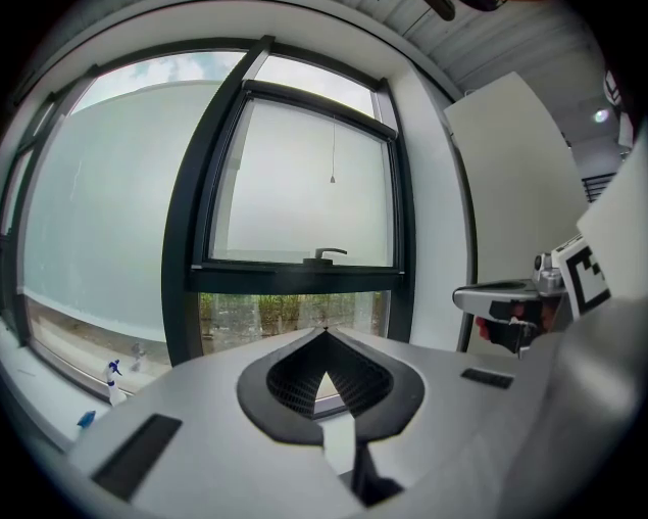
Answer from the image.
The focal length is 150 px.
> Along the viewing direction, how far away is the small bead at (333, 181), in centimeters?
65.8
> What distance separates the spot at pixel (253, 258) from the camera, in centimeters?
51.4
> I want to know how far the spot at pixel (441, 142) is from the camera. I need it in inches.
20.5
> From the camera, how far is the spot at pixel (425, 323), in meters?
0.624
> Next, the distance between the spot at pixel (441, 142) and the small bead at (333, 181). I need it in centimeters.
57.7
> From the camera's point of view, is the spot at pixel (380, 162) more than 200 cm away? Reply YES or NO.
NO
